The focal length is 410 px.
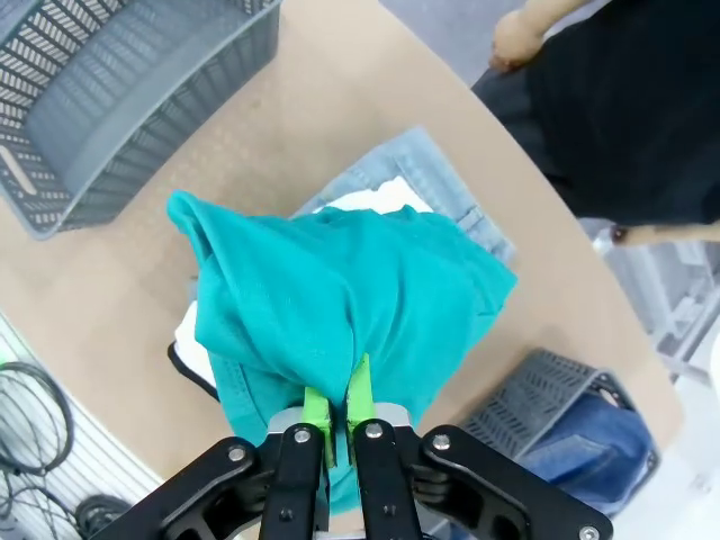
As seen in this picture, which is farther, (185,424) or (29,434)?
(29,434)

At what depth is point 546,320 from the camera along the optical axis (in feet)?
1.546

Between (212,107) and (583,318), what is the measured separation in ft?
1.665

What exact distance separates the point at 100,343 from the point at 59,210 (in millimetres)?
163

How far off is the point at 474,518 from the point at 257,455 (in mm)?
58

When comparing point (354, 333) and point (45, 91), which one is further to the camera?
point (45, 91)

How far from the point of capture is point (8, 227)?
37.4 cm

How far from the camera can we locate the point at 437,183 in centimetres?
39.0

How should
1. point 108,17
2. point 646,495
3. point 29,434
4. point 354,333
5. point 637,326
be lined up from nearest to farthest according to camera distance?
point 354,333
point 108,17
point 637,326
point 29,434
point 646,495

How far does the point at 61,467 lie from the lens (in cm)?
55.3

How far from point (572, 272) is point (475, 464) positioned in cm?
45.1

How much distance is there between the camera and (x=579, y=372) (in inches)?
14.54

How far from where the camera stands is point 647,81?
340 millimetres

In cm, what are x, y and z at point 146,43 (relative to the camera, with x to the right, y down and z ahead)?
(-24.4, -27.0, 37.1)

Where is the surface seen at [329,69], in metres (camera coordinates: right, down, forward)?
(-0.033, -0.229, 0.407)

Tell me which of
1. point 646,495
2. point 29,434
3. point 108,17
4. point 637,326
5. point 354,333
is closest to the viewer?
point 354,333

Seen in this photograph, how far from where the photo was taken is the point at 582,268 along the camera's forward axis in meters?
0.470

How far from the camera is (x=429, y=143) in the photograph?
1.259 ft

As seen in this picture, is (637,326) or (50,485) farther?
(50,485)

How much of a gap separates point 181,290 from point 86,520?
1.836 ft

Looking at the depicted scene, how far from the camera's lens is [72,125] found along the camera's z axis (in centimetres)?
37.0

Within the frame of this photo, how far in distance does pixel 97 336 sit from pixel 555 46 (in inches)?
28.01

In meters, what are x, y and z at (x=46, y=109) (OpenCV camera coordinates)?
(-0.378, -0.205, 0.361)
